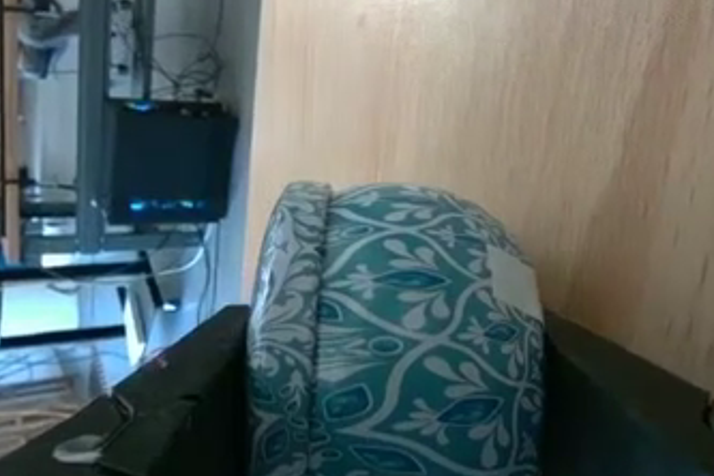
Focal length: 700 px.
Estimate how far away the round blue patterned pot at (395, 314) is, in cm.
8.9
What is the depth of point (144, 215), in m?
2.657
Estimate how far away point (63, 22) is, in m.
2.675
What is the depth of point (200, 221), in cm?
273.5
